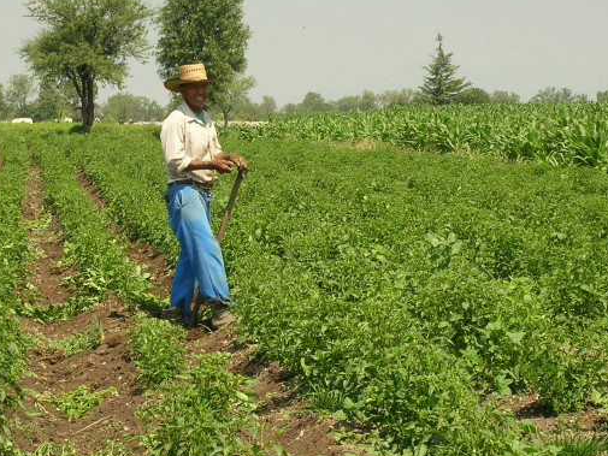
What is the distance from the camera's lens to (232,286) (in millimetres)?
7417

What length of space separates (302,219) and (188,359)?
3863 millimetres

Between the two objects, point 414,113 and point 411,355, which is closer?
point 411,355

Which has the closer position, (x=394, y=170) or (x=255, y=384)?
(x=255, y=384)

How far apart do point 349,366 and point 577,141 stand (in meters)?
15.4

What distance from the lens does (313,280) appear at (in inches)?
246

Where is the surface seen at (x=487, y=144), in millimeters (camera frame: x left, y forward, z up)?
(-5629, 21963, 2555)

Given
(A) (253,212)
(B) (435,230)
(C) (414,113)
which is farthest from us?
(C) (414,113)

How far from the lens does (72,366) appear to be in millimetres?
6674

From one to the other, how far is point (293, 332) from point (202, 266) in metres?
1.84

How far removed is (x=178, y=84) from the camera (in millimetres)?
7015

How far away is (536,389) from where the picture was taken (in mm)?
4828

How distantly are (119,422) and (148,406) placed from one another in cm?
97

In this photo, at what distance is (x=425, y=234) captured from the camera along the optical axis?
8264mm

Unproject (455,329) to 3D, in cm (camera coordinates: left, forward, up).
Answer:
(-119, 561, -79)

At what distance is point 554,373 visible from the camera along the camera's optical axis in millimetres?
4659

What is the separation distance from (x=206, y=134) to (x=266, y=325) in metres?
2.23

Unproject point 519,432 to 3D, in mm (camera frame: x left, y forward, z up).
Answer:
(-1141, 3784, -1084)

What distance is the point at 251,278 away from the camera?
662 centimetres

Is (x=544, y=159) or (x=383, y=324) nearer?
(x=383, y=324)

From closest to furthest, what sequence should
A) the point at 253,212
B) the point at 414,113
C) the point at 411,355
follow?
1. the point at 411,355
2. the point at 253,212
3. the point at 414,113

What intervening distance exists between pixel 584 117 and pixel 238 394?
19042mm

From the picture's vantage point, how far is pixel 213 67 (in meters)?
54.6
